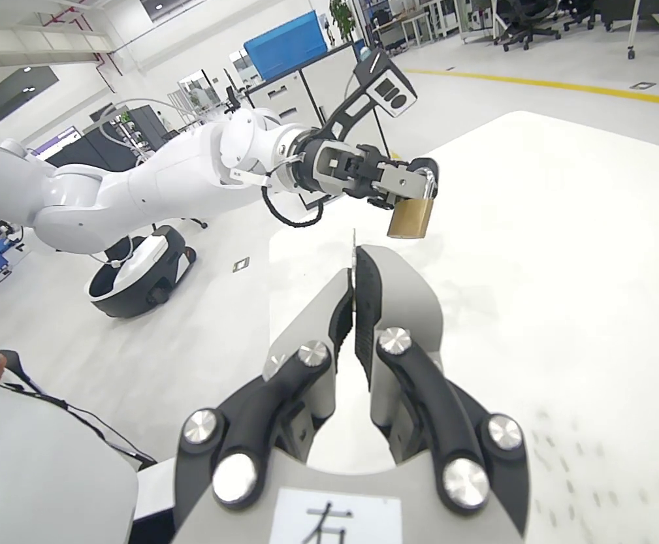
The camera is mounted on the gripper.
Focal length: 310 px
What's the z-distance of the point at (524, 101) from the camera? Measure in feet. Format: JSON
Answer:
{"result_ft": 7.6}
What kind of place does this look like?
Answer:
It looks like a bright indoor lab or office space with robots and desks.
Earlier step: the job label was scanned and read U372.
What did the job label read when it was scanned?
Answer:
The job label read U372.
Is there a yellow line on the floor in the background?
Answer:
Yes, a yellow line runs across the floor.
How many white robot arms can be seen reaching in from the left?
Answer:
One arm
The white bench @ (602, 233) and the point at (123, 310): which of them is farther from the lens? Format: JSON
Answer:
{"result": "point at (123, 310)"}
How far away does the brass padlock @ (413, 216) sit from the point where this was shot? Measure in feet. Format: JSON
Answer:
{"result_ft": 0.9}
